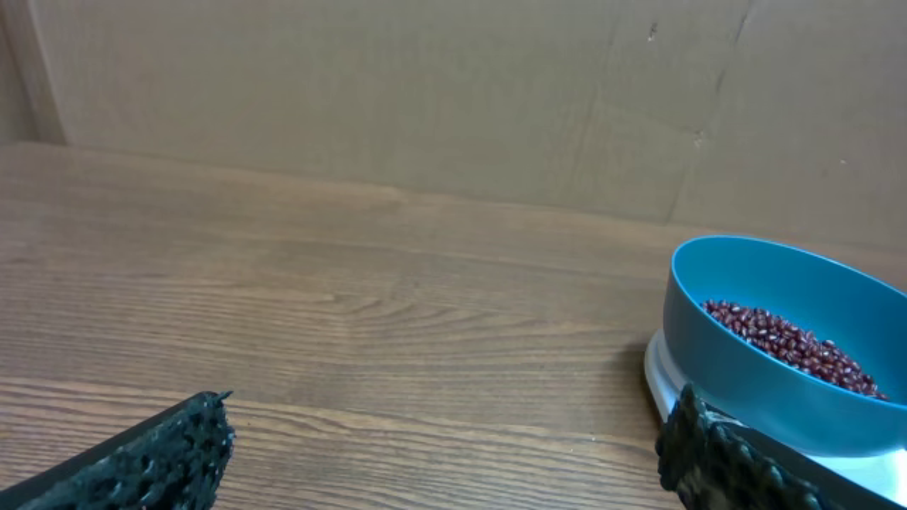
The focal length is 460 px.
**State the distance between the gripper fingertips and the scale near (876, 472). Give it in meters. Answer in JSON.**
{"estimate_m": 0.332}

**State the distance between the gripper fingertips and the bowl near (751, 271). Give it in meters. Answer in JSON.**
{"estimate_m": 0.353}

